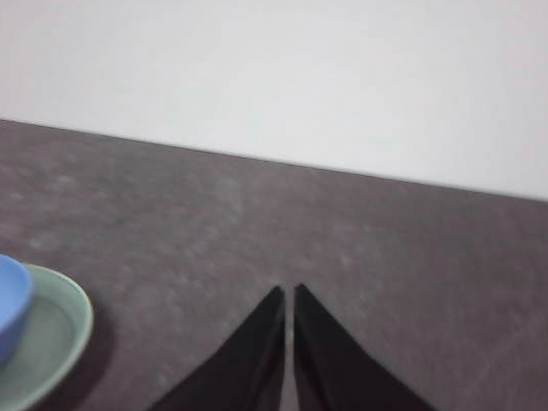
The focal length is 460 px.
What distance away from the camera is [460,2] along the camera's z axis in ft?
2.00

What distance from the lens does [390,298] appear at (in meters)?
0.45

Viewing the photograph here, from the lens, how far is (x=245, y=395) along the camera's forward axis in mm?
75

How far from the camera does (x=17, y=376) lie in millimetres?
330

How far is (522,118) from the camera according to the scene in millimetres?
655

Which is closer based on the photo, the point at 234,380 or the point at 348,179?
the point at 234,380

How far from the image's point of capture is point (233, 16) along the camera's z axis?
69.3 cm

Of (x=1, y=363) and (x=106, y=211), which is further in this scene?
(x=106, y=211)

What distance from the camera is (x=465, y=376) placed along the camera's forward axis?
0.36 meters

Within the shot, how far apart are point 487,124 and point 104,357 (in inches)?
23.33

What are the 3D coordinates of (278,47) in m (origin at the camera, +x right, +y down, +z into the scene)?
(0.006, -0.243, 0.697)

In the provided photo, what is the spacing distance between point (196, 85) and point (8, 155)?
1.014 feet

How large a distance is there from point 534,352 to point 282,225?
294 millimetres

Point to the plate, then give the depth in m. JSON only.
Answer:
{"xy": [50, 339], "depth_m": 0.363}

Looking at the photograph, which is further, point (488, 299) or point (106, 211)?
point (106, 211)

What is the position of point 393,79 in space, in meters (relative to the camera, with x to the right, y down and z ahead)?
(0.179, -0.188, 0.675)

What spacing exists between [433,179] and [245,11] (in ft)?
1.28

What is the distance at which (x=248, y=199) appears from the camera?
0.63m
